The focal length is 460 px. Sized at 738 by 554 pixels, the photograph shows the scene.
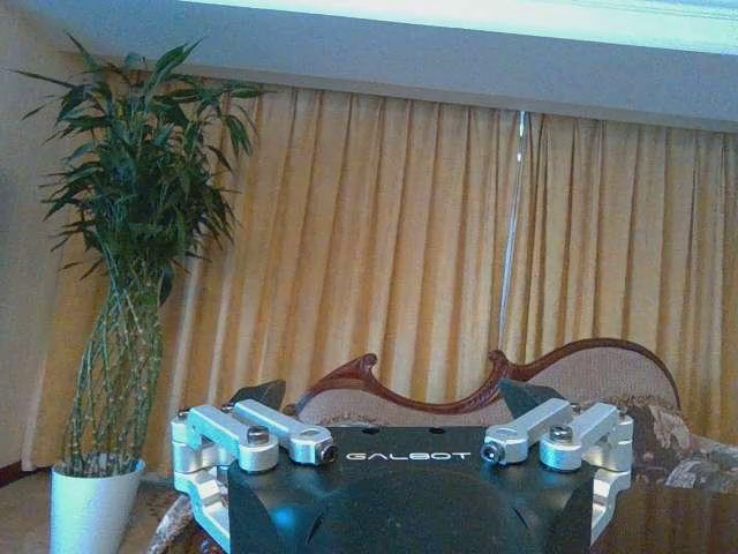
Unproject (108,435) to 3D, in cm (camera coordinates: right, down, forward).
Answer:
(-107.5, 62.7, 184.9)

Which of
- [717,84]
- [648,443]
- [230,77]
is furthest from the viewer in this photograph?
[230,77]

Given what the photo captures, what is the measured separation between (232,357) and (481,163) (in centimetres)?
176.9

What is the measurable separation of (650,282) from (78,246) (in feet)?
10.48

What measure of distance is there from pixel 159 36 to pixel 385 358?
1.95 meters

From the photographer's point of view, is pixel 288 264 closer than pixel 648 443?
No

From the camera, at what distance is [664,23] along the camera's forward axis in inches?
71.54

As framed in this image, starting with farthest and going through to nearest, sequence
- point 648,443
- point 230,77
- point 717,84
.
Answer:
point 230,77 → point 717,84 → point 648,443

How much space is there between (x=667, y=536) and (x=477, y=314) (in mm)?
1908

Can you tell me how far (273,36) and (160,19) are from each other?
49.6 centimetres

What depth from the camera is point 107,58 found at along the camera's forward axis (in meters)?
2.42

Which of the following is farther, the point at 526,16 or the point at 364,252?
the point at 364,252

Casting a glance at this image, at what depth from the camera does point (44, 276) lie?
242.0cm

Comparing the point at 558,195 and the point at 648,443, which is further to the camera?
the point at 558,195

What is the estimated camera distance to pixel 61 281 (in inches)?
98.51

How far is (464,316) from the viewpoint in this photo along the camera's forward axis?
8.180 feet

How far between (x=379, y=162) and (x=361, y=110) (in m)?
0.33

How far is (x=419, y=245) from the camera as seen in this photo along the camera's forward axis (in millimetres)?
2537

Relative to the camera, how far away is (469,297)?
2.50m

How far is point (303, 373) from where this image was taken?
2479 millimetres

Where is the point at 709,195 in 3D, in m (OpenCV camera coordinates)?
(1.945, -0.500, 2.585)

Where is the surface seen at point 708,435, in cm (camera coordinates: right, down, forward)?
(179.3, 81.1, 239.1)

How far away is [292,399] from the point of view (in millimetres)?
2495
